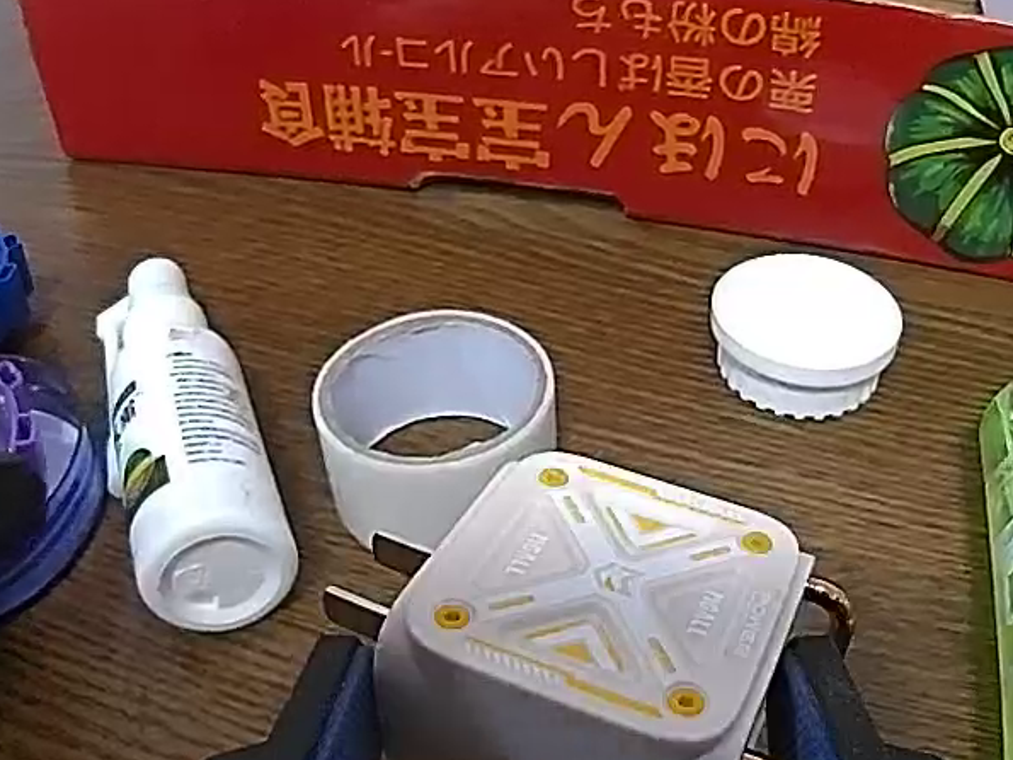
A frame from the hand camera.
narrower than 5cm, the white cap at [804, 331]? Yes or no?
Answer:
yes
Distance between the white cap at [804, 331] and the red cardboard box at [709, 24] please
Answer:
roughly 7cm
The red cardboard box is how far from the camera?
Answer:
roughly 23cm
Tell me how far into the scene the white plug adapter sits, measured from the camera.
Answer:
roughly 11cm
